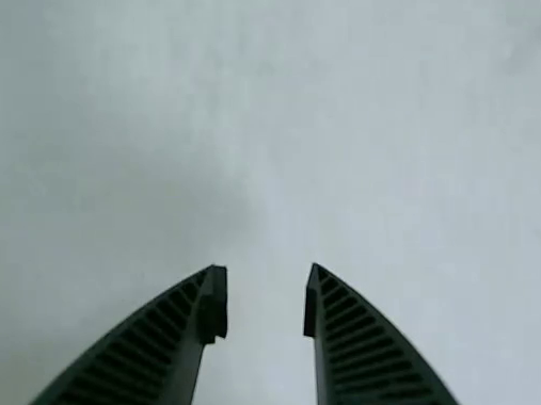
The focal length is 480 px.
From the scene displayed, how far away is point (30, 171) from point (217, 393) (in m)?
0.10

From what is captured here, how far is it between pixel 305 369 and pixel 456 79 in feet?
0.35

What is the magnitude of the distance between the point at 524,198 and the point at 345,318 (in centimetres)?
8.5

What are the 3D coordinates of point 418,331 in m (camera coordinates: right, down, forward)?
(0.048, 0.042, 0.160)

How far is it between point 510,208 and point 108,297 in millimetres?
138

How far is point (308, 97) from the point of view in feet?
0.53

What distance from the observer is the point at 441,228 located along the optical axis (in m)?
0.16

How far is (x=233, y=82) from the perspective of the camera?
16.3 centimetres

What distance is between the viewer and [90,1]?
0.549 ft

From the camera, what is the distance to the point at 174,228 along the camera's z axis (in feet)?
0.55

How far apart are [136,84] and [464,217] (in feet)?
0.39

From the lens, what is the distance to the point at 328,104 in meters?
0.16

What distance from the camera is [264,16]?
161 mm

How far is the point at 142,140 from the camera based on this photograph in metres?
0.17

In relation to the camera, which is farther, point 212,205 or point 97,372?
point 212,205

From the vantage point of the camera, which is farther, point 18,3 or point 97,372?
point 18,3

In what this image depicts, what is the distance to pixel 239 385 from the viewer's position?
0.17 metres

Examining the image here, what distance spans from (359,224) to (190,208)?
57 mm

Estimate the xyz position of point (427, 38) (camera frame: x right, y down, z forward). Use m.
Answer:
(0.050, -0.052, 0.157)

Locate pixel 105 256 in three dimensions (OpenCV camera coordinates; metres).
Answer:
(-0.059, 0.019, 0.169)

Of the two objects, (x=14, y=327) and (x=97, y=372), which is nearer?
(x=97, y=372)
